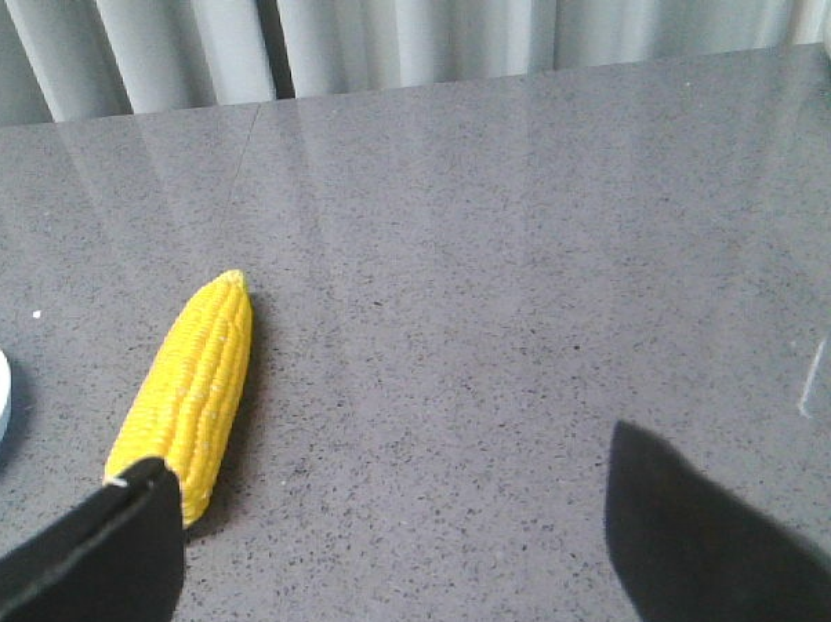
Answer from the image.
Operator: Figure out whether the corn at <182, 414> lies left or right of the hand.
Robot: left
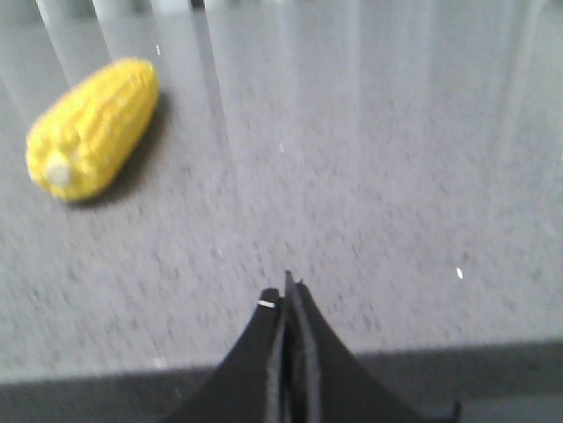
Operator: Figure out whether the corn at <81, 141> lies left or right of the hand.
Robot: left
